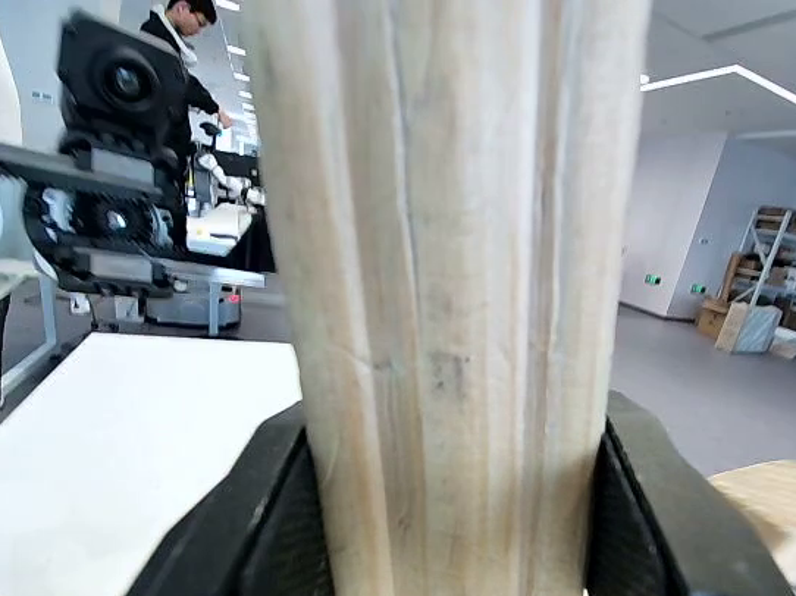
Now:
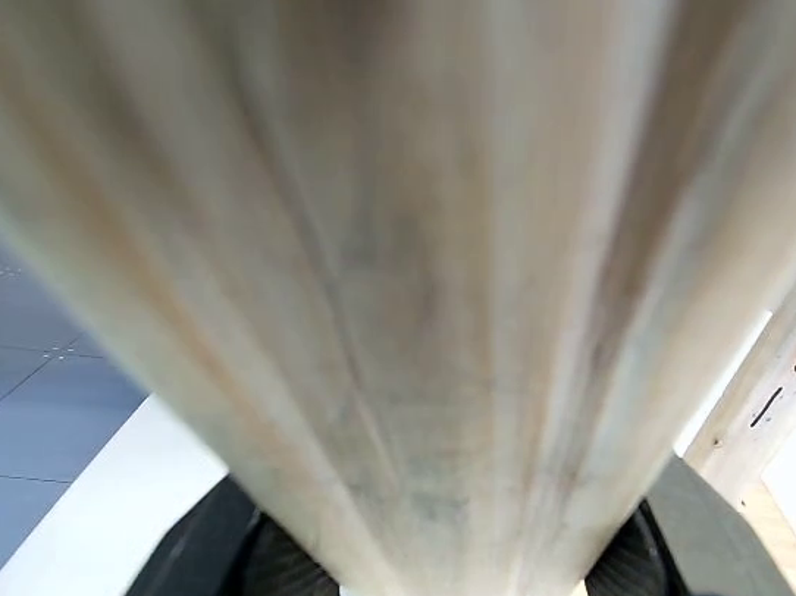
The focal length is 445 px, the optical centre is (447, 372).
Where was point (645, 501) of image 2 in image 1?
on the gripper
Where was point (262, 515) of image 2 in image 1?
on the gripper
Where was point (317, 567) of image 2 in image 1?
on the gripper
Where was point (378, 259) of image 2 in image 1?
moved
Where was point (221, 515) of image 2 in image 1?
on the gripper
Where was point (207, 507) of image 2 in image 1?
on the gripper
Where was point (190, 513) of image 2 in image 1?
on the gripper
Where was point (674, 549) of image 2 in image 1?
on the gripper
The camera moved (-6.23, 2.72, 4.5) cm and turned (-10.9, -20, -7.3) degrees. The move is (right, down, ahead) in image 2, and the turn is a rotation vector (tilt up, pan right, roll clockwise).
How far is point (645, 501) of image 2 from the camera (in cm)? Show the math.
In image 1: it moves with the camera, so can't triangulate
Depth by eye ≈ 6.3 cm
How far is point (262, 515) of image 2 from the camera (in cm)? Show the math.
In image 1: it moves with the camera, so can't triangulate
Depth by eye ≈ 6.4 cm
